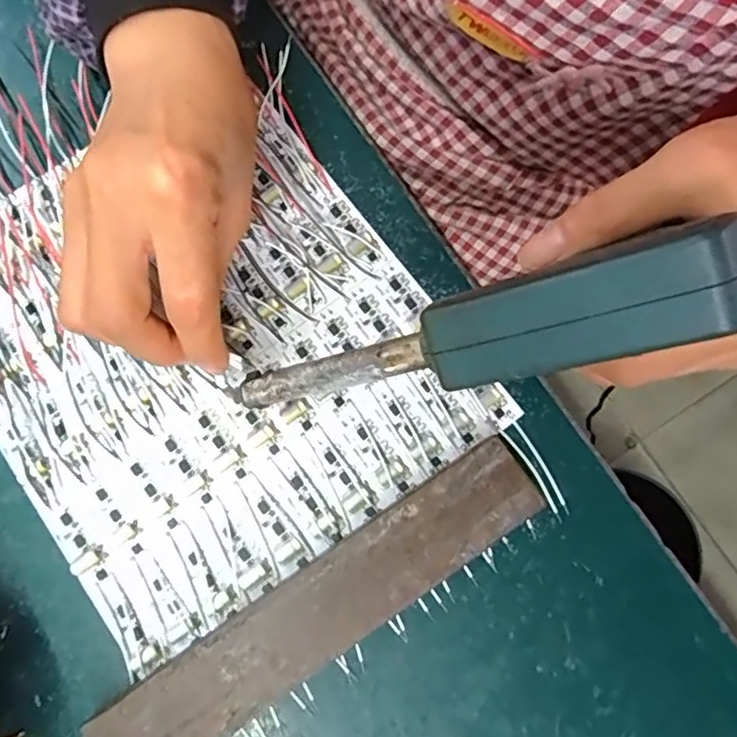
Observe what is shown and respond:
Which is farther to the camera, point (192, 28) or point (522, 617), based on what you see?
point (522, 617)

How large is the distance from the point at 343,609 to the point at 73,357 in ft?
0.532

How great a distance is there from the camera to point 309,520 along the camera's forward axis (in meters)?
0.250

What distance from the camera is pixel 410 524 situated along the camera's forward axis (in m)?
0.240

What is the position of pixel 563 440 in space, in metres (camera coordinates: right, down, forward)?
(0.084, 0.032, 0.267)

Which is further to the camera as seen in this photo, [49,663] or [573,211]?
[49,663]

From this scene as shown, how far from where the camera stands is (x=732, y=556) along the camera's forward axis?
96.5 centimetres

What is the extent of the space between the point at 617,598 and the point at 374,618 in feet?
0.338

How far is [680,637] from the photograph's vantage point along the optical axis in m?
0.252

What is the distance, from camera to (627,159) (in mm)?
311

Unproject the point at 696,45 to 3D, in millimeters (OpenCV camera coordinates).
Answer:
(114, -113, 219)

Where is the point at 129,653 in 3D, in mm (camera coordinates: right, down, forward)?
(-98, 117, 233)

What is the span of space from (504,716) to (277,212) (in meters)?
0.240

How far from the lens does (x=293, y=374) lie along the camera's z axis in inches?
8.53

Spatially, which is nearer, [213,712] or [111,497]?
[213,712]

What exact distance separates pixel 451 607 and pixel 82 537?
0.159 meters

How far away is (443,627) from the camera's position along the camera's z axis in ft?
0.804

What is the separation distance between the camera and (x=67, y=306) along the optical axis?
0.701ft

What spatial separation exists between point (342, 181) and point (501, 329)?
0.505ft

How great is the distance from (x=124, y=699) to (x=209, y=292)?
158mm

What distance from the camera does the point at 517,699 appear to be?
0.241m
